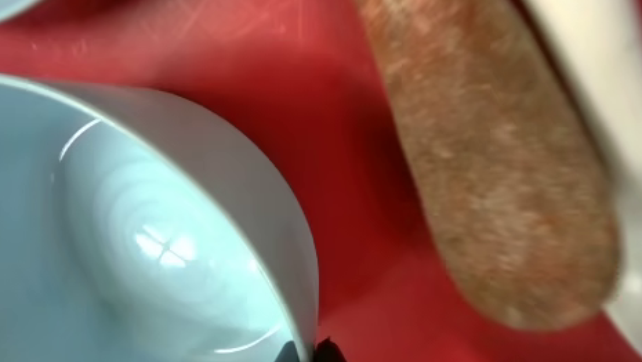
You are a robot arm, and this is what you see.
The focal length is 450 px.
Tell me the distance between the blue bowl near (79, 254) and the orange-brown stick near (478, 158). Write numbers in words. Twelve centimetres.
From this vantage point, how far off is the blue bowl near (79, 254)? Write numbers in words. Fourteen centimetres.
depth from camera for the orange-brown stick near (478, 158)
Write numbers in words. Seven centimetres.
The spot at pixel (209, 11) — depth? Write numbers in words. Eleven centimetres.
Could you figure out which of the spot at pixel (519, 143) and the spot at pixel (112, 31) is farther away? The spot at pixel (112, 31).
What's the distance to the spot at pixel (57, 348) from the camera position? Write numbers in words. Thirteen centimetres.
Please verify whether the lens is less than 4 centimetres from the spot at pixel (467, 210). No.
